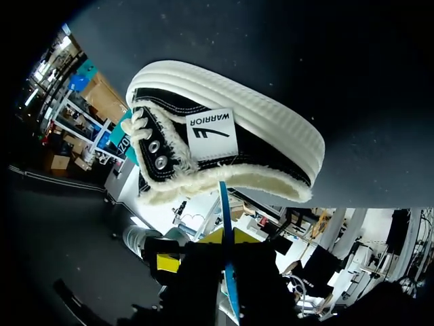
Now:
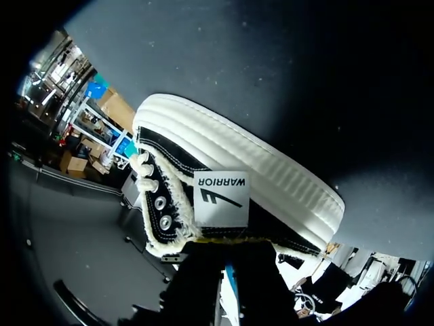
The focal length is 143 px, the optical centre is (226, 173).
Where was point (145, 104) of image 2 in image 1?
[141, 71]
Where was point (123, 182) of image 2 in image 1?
[105, 178]
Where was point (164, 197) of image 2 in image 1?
[158, 140]
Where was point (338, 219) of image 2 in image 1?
[321, 151]
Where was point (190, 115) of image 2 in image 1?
[186, 72]
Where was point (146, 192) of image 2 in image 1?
[139, 141]
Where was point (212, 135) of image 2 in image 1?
[205, 83]
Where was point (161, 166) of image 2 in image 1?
[156, 113]
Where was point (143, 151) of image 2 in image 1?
[138, 108]
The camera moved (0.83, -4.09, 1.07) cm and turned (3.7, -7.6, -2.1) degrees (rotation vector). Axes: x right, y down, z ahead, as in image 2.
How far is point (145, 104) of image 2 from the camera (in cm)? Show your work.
Match in image 1: (141, 71)
Lens distortion: too large to triangulate
Depth ≈ 12.2 cm
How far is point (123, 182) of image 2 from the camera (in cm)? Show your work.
Match in image 1: (105, 178)
Lens distortion: too large to triangulate
Depth ≈ 318.3 cm
